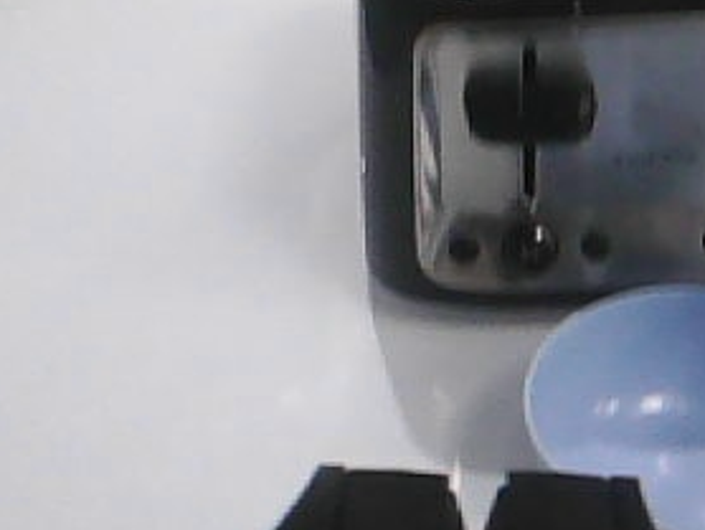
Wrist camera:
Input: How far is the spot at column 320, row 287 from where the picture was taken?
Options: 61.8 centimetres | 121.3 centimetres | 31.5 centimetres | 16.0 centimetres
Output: 61.8 centimetres
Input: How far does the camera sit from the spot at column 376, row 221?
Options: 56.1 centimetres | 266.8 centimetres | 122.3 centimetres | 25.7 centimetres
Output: 56.1 centimetres
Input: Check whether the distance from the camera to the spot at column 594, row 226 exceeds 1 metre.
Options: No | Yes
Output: No
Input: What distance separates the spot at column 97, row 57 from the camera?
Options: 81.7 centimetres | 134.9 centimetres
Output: 81.7 centimetres
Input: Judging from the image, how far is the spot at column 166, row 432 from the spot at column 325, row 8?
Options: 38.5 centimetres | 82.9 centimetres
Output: 38.5 centimetres
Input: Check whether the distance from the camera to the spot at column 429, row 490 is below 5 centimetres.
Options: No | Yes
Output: No
